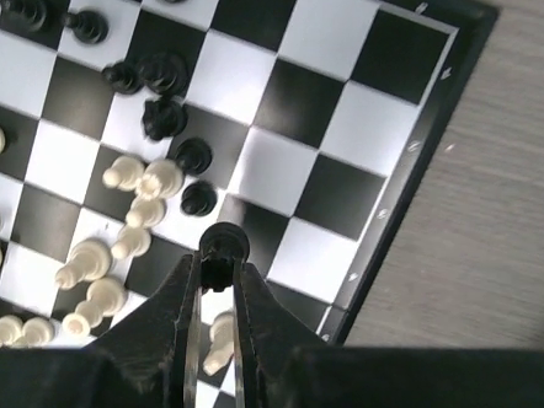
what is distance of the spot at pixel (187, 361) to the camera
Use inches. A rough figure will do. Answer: 3 inches.
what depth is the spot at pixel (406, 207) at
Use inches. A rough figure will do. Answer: 8 inches.
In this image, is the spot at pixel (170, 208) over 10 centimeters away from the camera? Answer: Yes.
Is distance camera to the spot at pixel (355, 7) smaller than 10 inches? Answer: Yes.
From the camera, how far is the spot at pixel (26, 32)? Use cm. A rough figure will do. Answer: 21 centimeters.
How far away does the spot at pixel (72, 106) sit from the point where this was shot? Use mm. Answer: 214 millimeters.
